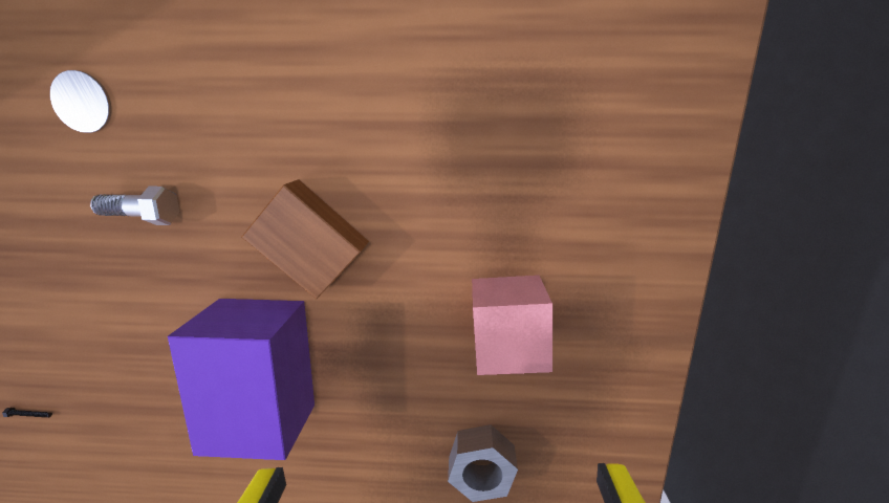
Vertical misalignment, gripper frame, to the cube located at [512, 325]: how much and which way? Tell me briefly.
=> It's 1.7 centimetres up.
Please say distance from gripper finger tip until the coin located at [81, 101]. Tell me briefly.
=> 21.3 centimetres in a straight line.
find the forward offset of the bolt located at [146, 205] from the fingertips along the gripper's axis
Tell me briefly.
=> 7.8 centimetres or so.
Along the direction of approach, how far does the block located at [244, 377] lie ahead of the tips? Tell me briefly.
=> 5.3 centimetres ahead.
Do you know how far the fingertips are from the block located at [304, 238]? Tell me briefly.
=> I'd put it at 10.8 centimetres.
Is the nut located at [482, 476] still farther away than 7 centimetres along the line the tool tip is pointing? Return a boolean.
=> True
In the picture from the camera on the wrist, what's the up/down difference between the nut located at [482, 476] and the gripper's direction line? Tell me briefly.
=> A correction of 8.7 centimetres down.
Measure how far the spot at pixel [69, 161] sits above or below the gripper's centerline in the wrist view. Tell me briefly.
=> A correction of 7.9 centimetres up.
